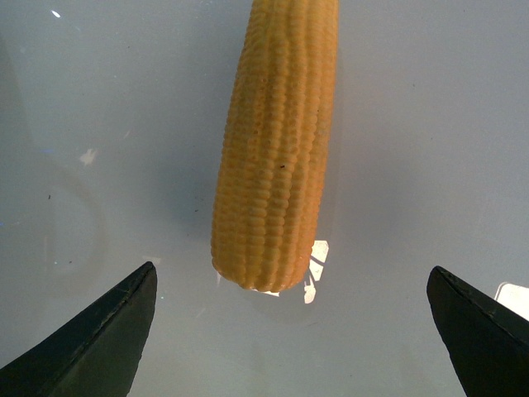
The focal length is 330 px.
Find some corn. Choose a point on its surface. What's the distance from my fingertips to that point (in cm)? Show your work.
Where the fingertips would meet: pixel (290, 276), depth ≈ 10.0 cm
Corn: pixel (277, 141), depth ≈ 14.0 cm
Ahead = object depth - fingertip depth = 14.0 - 10.0 = 4.0 cm
Right of the fingertips ≈ -0.3 cm
Down from the fingertips ≈ -4.9 cm
Total distance = √(ahead² + right² + down²) = √(4.0² + (-0.3)² + (-4.9)²) = 6.3 cm
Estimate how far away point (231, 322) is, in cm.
20.1
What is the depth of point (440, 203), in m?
0.191
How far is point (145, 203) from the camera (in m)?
0.198
